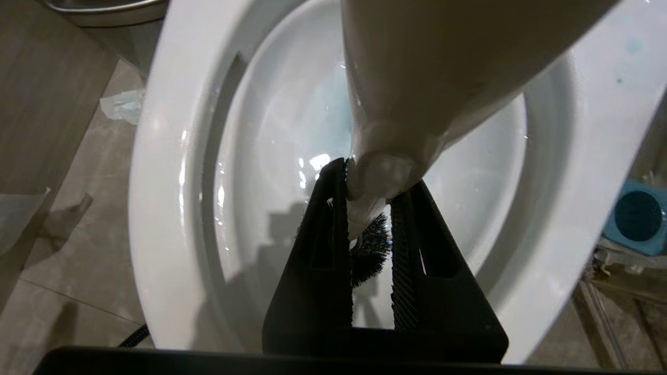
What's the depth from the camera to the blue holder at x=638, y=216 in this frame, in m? Approximately 0.525 m.
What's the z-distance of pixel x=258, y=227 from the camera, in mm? 338 mm or so.
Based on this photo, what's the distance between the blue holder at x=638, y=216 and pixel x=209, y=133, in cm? Best guess: 64.2 cm.
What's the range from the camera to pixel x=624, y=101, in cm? 26.6 cm.
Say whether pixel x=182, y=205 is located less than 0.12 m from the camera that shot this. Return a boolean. false
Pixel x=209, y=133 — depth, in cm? Roughly 26.5 cm from the viewpoint.
